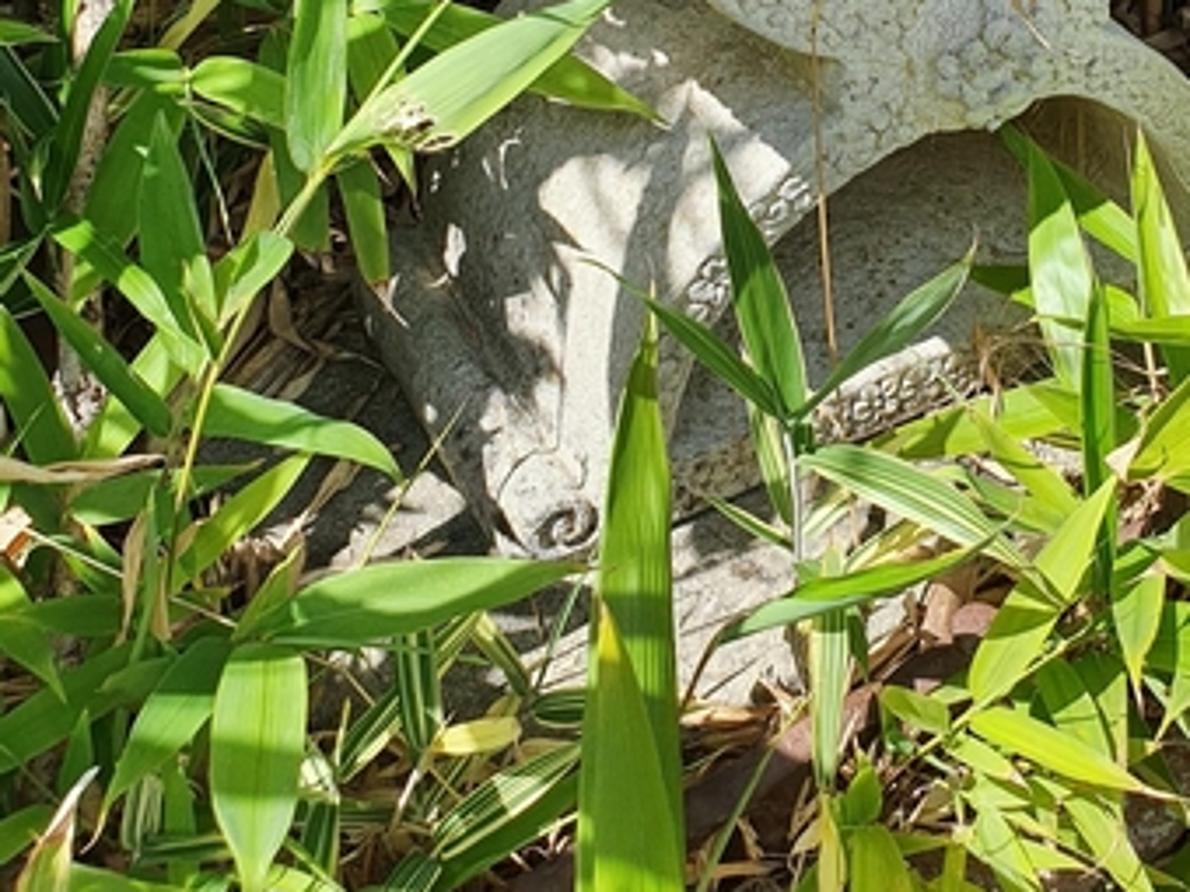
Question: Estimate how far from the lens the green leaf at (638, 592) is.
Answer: 835 mm

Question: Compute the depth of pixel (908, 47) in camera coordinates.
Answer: 1073 mm

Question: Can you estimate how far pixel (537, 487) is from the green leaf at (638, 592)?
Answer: 223 mm

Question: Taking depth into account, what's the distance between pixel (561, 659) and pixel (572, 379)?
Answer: 95 mm

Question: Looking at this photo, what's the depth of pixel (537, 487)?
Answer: 1053 mm

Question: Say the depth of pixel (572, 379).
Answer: 1075 mm

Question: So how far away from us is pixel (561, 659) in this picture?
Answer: 1032 mm

